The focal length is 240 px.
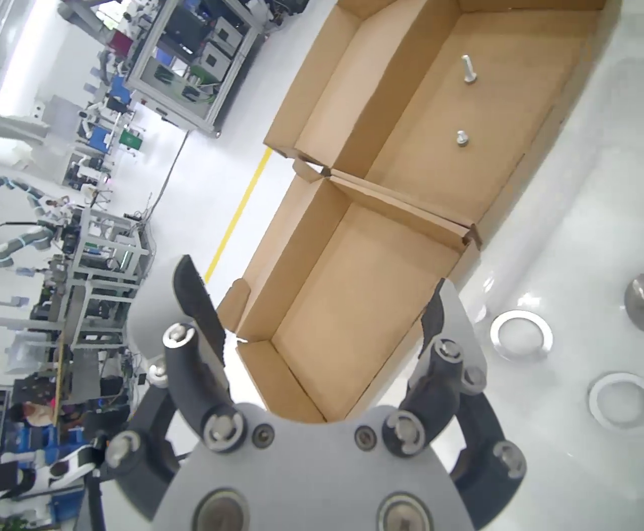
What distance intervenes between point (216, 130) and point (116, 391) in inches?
139.47

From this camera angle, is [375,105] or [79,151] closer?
[375,105]

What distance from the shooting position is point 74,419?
3.023 meters

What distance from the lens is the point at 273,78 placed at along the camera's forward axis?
214.6 centimetres

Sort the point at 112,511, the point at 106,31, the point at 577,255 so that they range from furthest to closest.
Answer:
the point at 106,31, the point at 112,511, the point at 577,255

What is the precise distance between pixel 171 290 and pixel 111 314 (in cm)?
479.7

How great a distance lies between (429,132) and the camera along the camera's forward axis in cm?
32.9

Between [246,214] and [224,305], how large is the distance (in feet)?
5.185

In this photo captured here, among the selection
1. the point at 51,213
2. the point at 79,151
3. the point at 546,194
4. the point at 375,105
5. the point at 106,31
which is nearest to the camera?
the point at 546,194

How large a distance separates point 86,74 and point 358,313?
6.338m

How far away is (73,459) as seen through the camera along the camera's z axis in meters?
2.293

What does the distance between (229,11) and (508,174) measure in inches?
133.64

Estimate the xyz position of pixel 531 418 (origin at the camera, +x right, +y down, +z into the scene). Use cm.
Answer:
(20.2, 13.9, 20.6)

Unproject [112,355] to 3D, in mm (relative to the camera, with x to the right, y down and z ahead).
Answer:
(-3169, 1359, 3627)

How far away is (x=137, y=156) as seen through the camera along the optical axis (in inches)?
196.09

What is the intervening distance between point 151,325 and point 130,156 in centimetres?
697.7

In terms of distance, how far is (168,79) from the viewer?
2235 millimetres

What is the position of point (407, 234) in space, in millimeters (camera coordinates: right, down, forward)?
(124, -46, 319)

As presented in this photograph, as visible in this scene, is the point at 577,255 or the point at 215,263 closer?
the point at 577,255

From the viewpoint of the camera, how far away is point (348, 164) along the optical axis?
363mm

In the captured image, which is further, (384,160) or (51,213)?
(51,213)

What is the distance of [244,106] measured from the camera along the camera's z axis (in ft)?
7.918

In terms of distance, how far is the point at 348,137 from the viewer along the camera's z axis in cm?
34.2
